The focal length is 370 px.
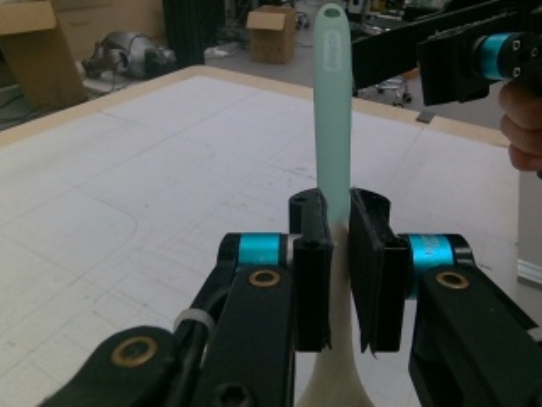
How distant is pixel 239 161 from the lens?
15.64 inches

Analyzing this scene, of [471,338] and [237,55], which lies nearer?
[471,338]

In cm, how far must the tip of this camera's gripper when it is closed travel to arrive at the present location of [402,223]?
22.2

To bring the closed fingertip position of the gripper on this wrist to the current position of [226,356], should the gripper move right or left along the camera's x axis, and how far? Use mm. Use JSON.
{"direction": "left", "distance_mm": 25}

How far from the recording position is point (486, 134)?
464 mm

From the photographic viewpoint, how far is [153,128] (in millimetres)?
461

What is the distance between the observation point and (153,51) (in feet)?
8.08

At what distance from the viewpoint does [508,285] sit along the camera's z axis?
25.3cm

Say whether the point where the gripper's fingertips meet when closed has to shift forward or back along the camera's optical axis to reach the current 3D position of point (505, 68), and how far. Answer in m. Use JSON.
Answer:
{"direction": "forward", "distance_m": 0.027}

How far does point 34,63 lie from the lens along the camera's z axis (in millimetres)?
2001

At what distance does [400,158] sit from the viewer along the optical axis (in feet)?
1.33

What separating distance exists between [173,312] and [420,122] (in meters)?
0.45

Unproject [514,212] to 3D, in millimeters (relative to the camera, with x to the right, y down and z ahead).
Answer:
(227, 9, 324)

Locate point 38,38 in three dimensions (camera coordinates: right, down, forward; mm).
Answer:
(-1160, -827, 1924)

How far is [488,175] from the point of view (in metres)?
0.38

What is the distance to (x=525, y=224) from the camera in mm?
1338

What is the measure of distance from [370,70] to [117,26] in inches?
124.50

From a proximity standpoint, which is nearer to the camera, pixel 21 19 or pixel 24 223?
pixel 24 223

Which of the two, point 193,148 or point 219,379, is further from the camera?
point 193,148

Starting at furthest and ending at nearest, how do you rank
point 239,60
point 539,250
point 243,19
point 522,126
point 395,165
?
1. point 243,19
2. point 239,60
3. point 539,250
4. point 395,165
5. point 522,126

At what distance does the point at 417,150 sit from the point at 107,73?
2.51 metres

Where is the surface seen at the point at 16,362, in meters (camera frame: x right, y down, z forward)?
(-0.141, 0.088, 0.215)

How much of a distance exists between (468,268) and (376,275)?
0.02 meters

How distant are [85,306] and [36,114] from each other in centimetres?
226.6

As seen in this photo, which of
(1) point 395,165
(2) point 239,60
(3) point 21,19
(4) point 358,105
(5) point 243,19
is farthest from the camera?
(5) point 243,19

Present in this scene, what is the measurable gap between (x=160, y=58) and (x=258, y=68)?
2.583ft

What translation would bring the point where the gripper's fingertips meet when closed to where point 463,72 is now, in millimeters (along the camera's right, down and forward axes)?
(64, -64, 40)
